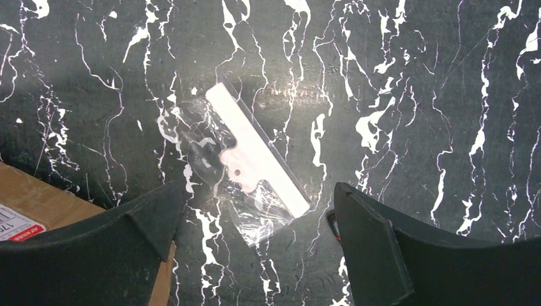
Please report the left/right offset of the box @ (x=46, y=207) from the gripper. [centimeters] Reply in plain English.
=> Measured sideways from the fingers, the position of the box is 16.6cm to the left.
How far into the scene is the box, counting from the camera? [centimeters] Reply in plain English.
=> From the lens, the box is about 21.1cm away.
